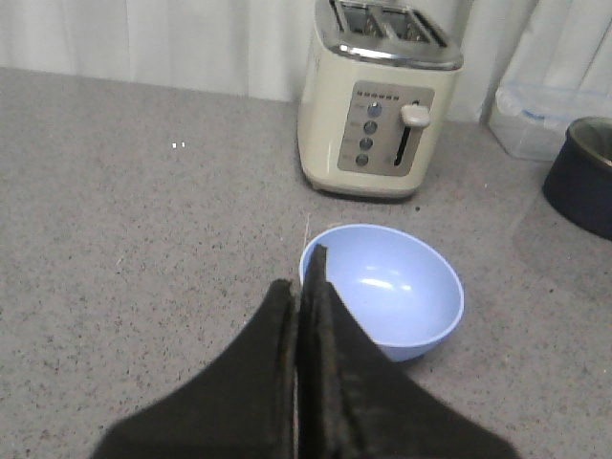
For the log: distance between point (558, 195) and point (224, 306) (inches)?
roughly 17.3 in

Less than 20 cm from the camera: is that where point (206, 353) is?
no

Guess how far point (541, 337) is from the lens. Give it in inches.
roughly 16.9 in

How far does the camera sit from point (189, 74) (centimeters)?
roughly 72.7 cm

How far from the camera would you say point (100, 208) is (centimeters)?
roughly 48.8 cm

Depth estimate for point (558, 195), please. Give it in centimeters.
roughly 59.2 cm

